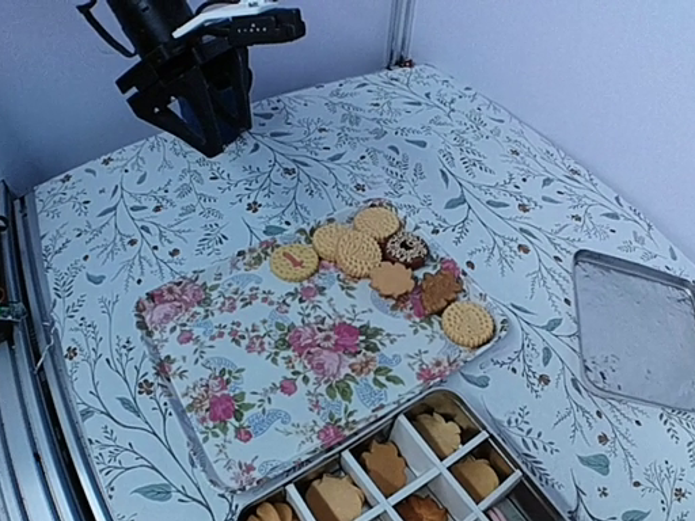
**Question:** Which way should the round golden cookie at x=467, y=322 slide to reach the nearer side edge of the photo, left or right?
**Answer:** right

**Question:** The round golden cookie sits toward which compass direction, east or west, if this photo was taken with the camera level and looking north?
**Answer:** east

